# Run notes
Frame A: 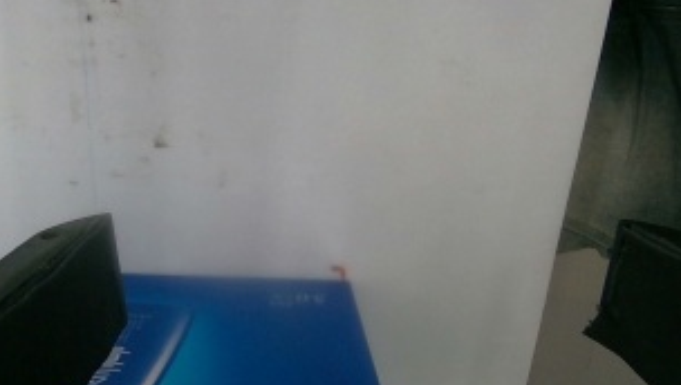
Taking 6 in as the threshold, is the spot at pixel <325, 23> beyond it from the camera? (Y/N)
Y

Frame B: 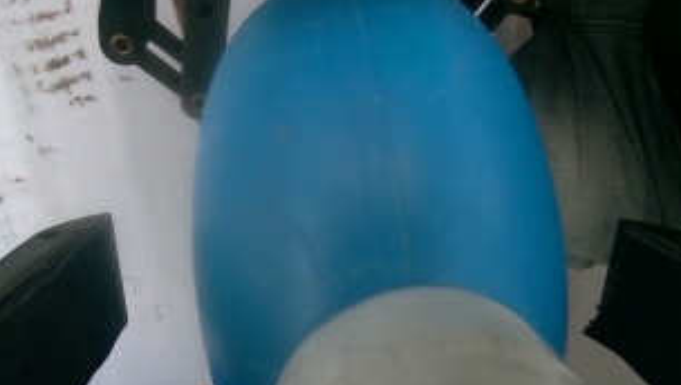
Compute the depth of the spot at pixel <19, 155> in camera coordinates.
10.4 in

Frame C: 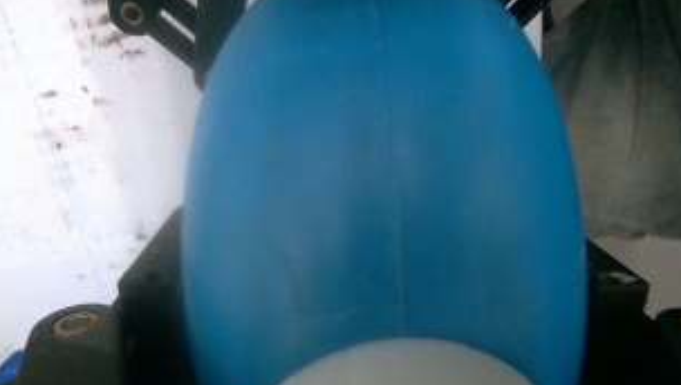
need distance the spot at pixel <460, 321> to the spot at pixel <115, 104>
11.0 in

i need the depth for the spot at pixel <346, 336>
2.5 in

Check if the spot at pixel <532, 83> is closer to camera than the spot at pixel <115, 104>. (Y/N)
Y

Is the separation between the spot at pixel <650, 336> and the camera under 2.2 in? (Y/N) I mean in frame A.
N

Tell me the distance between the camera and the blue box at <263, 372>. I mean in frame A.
8.4 in

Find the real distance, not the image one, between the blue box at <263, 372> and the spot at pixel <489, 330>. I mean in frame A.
7.4 in

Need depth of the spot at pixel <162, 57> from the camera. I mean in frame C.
11.0 in

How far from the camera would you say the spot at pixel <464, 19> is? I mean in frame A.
11.2 in

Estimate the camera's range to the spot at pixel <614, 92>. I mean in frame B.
16.7 in

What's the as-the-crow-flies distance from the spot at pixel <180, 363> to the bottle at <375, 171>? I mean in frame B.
11.0 in

